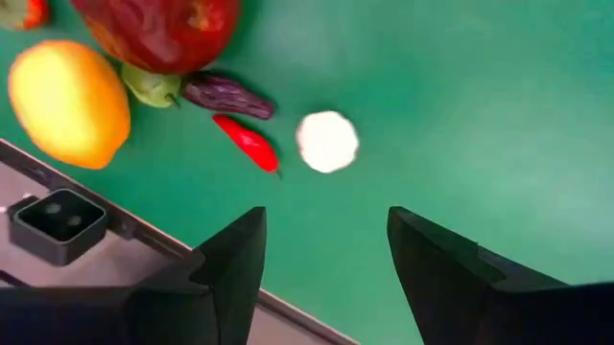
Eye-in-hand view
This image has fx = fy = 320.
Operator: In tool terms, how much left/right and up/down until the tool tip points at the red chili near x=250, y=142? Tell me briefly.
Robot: 0.046 meters left and 0.003 meters up, roughly.
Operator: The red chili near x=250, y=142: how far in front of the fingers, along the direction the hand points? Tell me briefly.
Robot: 0.100 meters.
